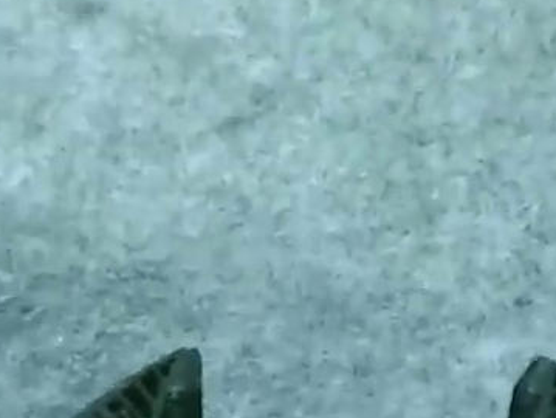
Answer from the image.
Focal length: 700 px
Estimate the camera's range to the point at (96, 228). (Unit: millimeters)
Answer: The point at (96, 228) sits about 137 mm away.
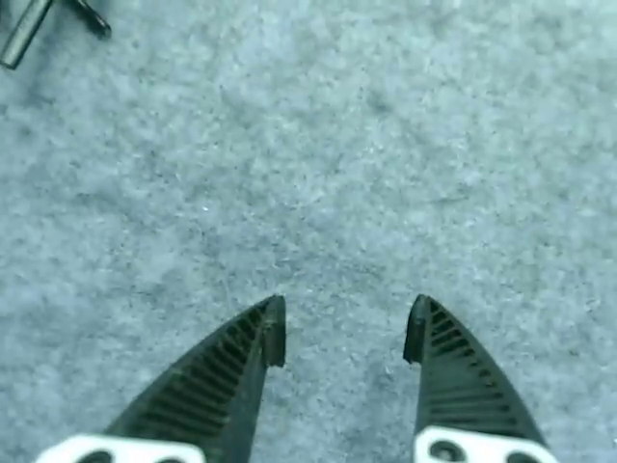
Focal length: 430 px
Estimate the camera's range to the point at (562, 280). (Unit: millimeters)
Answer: The point at (562, 280) sits about 150 mm away.
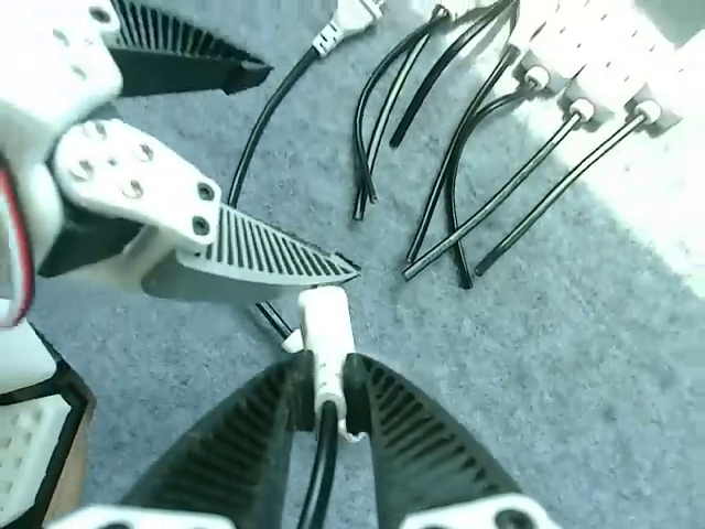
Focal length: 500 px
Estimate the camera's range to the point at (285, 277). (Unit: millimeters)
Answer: The point at (285, 277) sits about 154 mm away.
